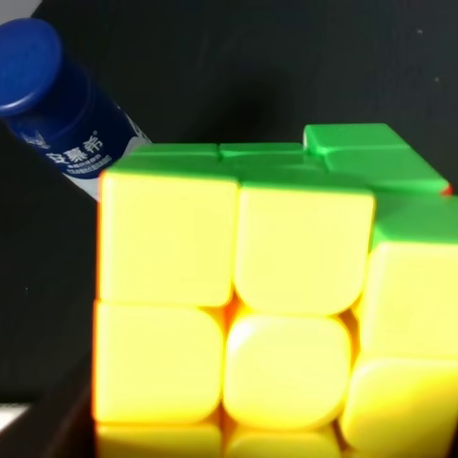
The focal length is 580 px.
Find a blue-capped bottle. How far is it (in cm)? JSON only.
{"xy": [22, 80], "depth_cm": 24.5}
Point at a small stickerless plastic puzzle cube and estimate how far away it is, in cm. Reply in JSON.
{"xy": [297, 295], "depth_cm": 8.3}
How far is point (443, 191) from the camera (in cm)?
9.8
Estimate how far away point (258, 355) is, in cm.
8.5
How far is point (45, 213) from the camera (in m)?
0.451
